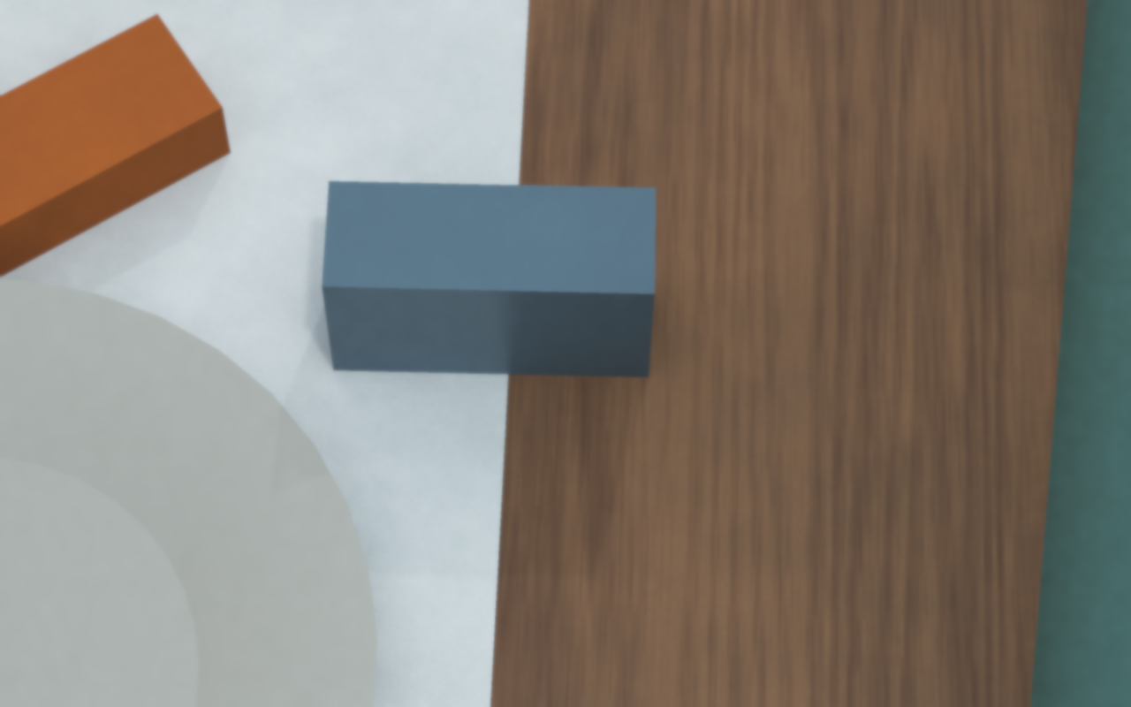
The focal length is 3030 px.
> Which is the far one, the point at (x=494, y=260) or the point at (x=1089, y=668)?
The point at (x=494, y=260).
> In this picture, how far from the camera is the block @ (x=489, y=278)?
0.794 m.
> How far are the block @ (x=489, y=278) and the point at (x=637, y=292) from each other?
0.039 m.
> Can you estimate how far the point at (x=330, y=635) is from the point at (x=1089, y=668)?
0.206 m.
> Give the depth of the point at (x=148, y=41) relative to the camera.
0.855 m.
